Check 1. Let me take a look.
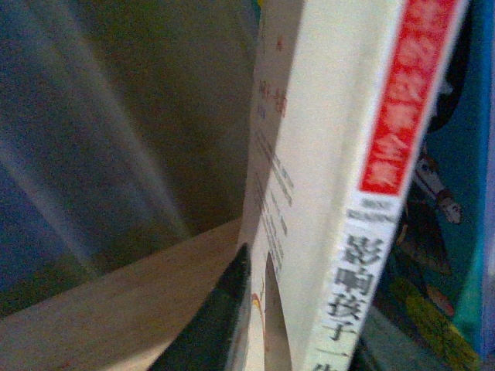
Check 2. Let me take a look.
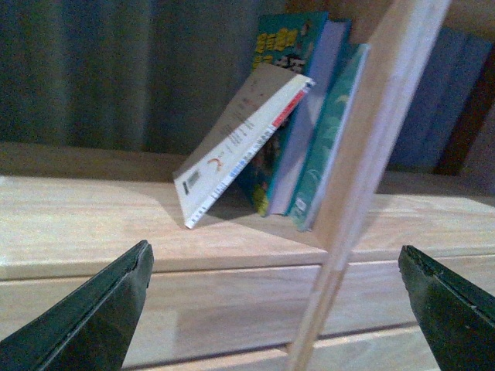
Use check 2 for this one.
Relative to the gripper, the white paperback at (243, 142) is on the left.
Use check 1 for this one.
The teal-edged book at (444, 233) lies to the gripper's right.
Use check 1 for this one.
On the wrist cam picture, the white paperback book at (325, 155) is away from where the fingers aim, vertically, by 4 centimeters up.
